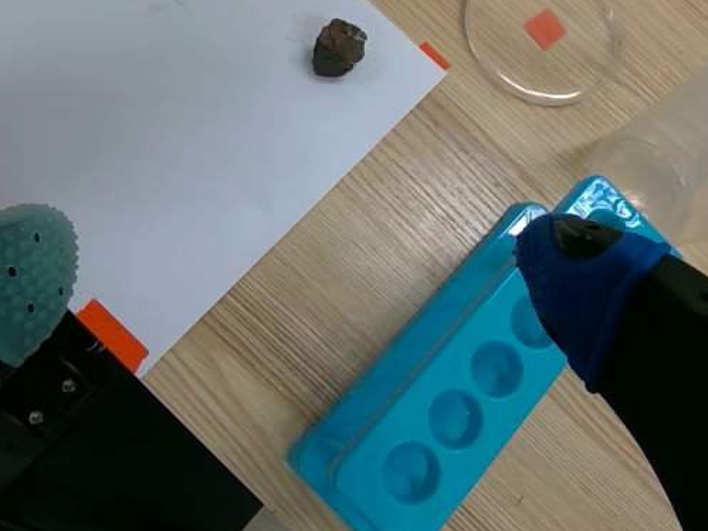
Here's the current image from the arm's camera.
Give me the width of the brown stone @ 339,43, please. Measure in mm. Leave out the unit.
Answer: 22
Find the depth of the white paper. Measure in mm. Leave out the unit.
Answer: 265
